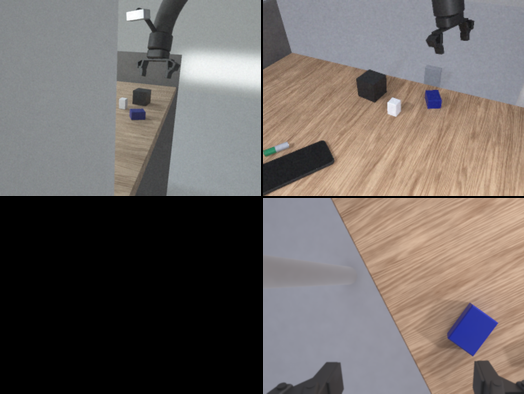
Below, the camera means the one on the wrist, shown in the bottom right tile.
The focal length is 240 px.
* **TCP to the block at (471,329) along tool axis:** 0.114 metres
* **the block at (471,329) left or right of hand:** right
